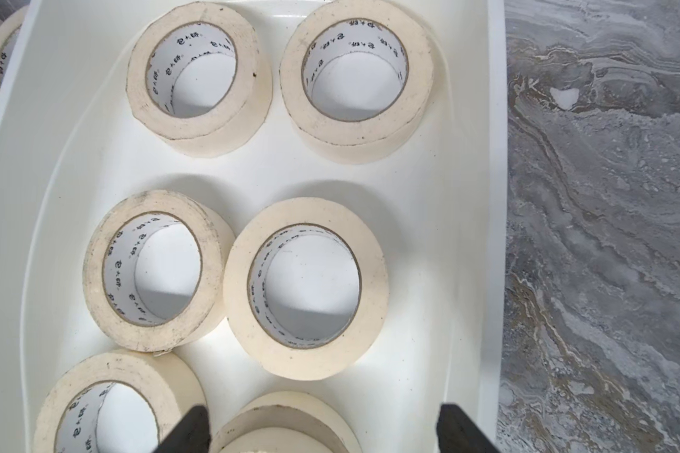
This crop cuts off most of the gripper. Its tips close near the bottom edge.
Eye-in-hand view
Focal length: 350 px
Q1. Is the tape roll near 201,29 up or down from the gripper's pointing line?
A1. up

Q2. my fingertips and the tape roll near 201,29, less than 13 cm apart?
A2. no

